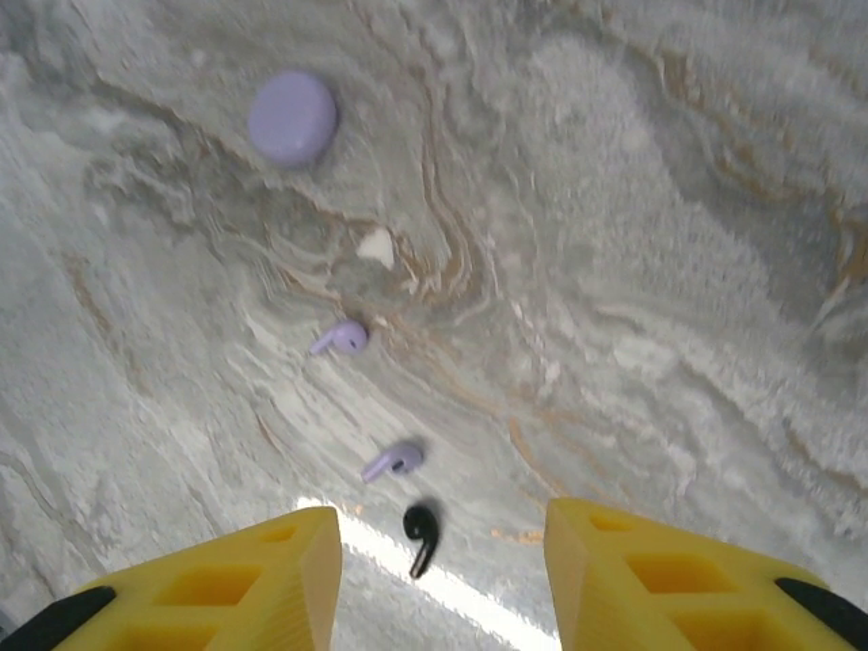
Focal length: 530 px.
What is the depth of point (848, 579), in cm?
18.5
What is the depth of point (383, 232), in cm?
26.4
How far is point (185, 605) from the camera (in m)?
0.06
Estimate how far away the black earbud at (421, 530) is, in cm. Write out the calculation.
Physical size ≈ 2.9 cm
Opposite edges: (418, 504), (427, 569)
Apparent size = √((427 − 418)² + (569 − 504)²) = 66 px
Distance = focal length × physical size / apparent size = 530 × 2.9 / 66 = 23.3 cm
